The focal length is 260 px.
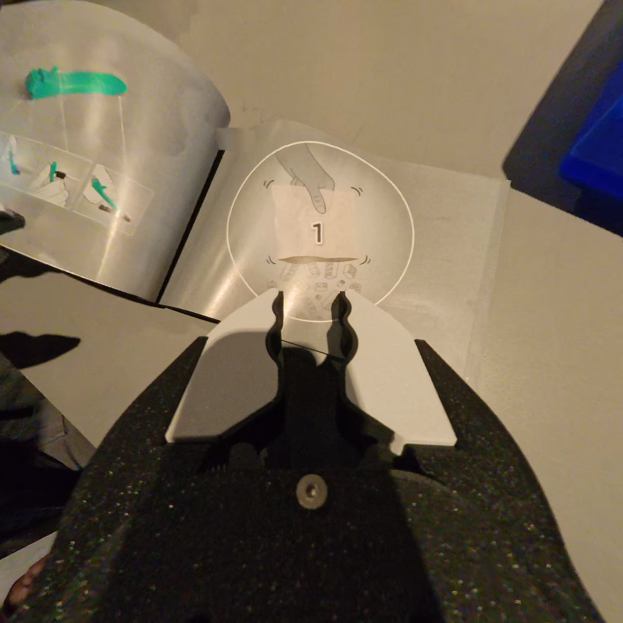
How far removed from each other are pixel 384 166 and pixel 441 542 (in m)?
0.182

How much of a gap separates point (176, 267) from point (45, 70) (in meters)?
0.097

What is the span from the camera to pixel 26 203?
0.385 ft

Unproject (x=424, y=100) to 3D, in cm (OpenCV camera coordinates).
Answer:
(7.7, -14.4, 17.8)

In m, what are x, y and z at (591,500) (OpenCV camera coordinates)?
(0.129, 0.087, 0.120)

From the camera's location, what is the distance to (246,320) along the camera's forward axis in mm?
102

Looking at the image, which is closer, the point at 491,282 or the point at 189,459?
the point at 189,459

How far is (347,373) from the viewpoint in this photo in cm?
8.0

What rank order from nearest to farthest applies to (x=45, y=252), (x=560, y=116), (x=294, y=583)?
(x=294, y=583), (x=45, y=252), (x=560, y=116)

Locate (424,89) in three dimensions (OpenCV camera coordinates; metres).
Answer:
(0.078, -0.153, 0.180)

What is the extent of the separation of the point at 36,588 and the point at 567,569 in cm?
8.7

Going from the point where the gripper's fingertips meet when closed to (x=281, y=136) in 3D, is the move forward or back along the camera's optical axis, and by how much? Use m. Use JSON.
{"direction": "forward", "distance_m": 0.037}

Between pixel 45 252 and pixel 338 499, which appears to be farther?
pixel 45 252

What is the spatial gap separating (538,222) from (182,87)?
0.208 metres

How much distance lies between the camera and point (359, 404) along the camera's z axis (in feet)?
0.232

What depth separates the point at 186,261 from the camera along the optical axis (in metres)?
0.164

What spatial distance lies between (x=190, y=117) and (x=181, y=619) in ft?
0.611

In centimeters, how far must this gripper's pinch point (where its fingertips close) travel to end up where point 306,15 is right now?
23.2

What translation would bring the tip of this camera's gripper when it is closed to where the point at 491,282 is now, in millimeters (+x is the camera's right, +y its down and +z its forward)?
(101, -7, 3)

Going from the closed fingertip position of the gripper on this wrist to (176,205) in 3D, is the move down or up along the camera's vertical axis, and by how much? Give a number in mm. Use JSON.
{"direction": "up", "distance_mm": 51}

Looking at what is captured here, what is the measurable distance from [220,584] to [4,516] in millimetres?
325

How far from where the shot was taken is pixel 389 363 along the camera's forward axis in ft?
0.276

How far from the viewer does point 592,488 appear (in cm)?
12.1

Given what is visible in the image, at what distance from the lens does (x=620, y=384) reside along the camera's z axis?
0.130m

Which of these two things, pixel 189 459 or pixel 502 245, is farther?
pixel 502 245

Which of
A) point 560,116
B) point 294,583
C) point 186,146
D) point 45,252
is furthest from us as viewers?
point 560,116

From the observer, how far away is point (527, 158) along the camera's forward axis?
0.531ft
